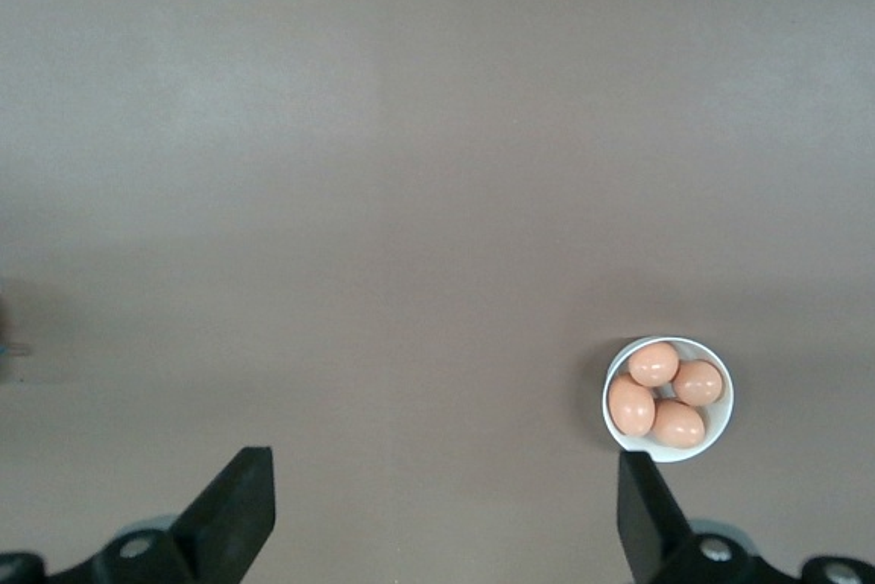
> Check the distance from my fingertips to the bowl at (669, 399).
43.1 cm
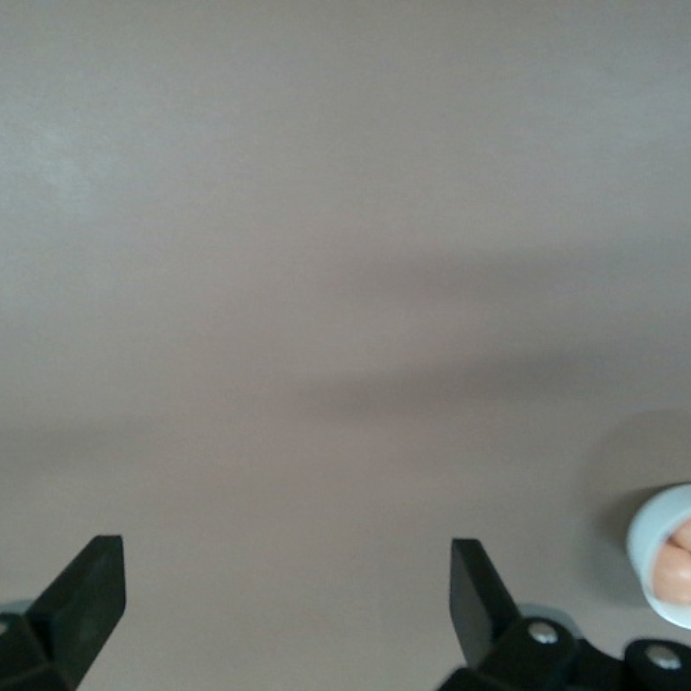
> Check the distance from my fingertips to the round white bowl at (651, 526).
38.8 cm
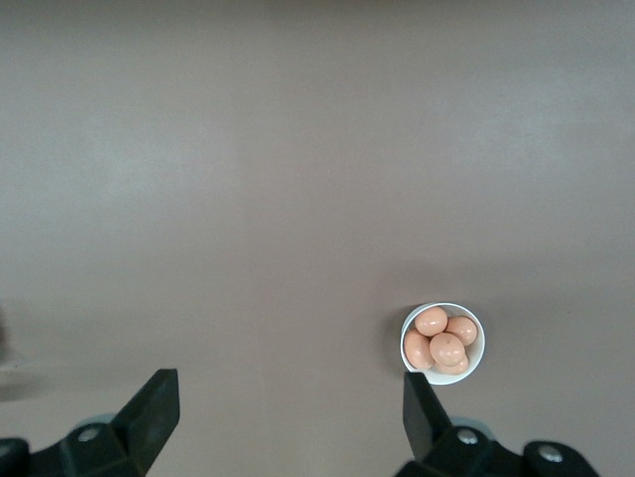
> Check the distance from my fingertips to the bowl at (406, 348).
41.4 cm
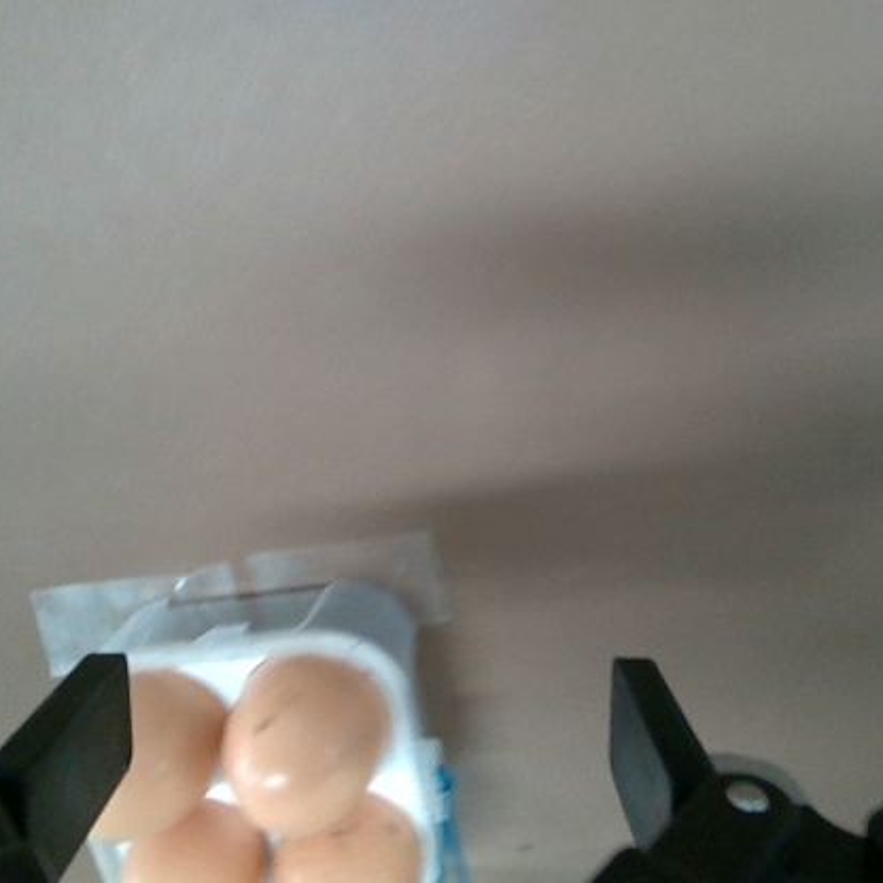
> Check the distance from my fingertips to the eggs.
5.8 cm
